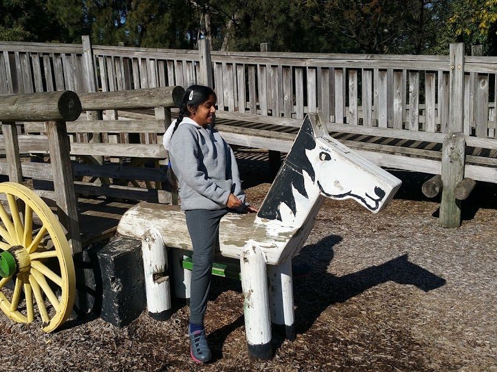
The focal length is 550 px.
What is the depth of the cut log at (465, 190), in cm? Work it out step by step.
Edge pixels: (470, 178), (456, 199)
Real size: about 27.2 cm
Apparent size = sqrt((470 - 456)^2 + (199 - 178)^2) = 25 px
Distance = focal length * real size / apparent size = 550 * 27.2 / 25 = 598.4 cm
